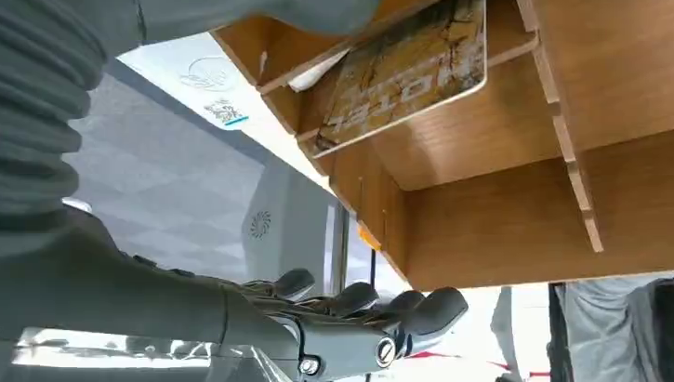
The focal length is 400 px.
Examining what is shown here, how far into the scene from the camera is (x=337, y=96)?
0.457 ft

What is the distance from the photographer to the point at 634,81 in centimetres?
16.4

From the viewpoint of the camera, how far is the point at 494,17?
0.13 meters

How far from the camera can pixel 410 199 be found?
0.24 m

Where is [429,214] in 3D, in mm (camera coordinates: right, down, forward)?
(54, 14, 234)

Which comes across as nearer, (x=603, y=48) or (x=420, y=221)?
(x=603, y=48)

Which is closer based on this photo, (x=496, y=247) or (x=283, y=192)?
(x=496, y=247)

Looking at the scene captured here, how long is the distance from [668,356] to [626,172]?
638 mm

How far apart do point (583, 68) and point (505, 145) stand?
51mm

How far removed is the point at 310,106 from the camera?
6.92 inches

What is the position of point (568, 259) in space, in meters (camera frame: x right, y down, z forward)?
(0.107, 0.032, 0.181)

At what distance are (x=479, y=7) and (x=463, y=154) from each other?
10.9 cm

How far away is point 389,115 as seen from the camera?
0.353ft

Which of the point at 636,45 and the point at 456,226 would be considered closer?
the point at 636,45

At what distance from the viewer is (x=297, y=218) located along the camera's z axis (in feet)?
4.14

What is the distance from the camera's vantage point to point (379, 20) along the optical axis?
0.424 feet

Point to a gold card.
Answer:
[406, 69]

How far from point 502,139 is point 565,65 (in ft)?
0.15
